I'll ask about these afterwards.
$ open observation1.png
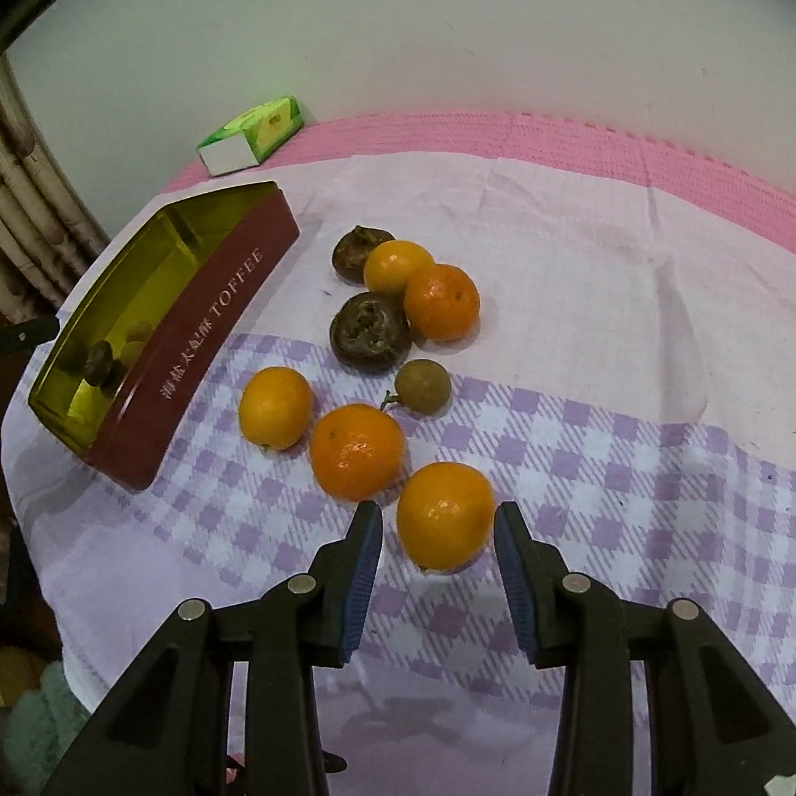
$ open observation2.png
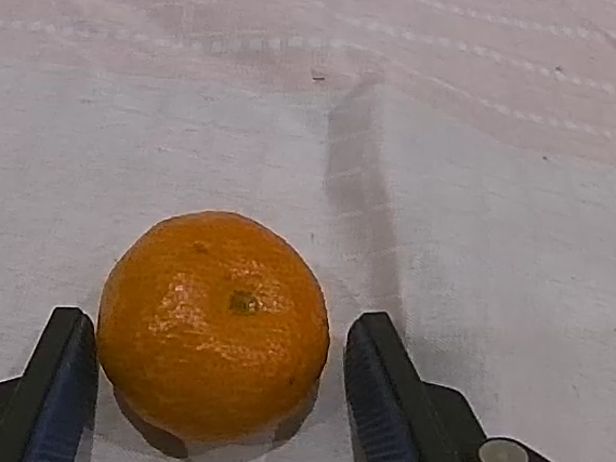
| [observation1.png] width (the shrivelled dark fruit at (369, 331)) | 39 mm |
